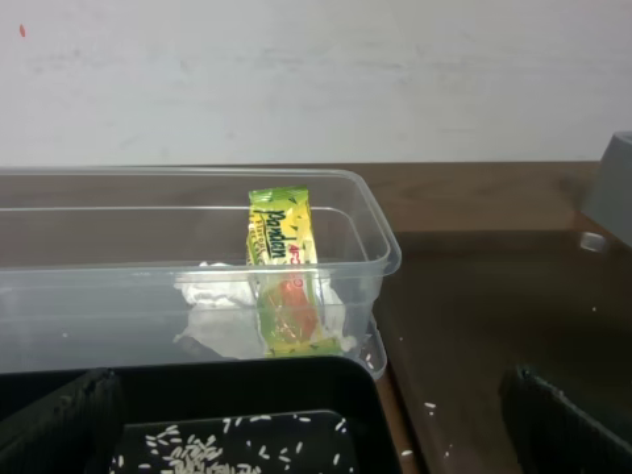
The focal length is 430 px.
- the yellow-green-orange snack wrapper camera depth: 12.4 in
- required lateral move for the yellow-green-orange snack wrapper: Left
